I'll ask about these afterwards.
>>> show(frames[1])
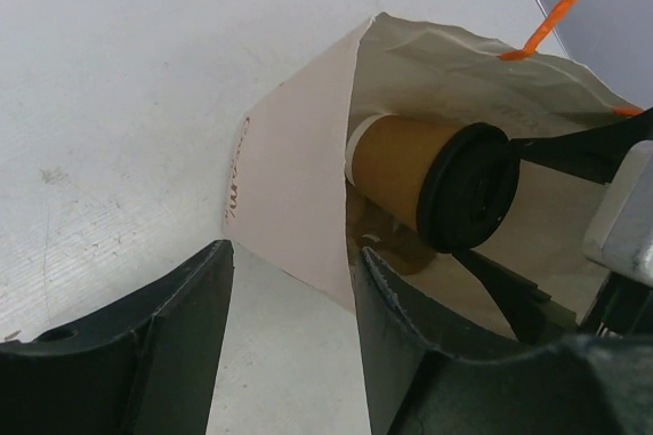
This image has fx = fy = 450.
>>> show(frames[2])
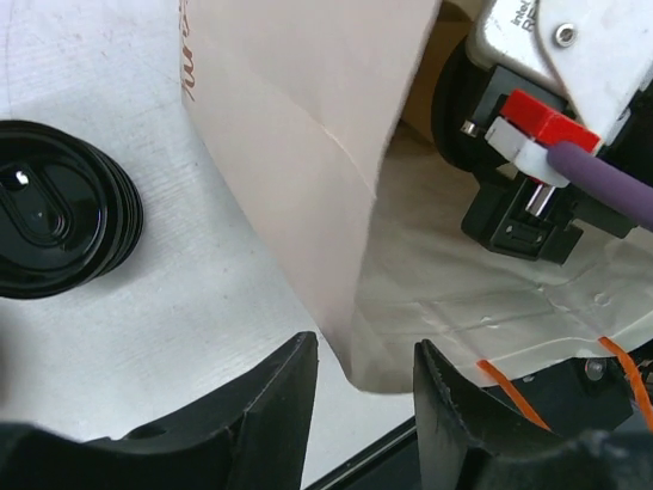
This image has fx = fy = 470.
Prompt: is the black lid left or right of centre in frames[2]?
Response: Left

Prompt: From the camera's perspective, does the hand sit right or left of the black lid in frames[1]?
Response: Left

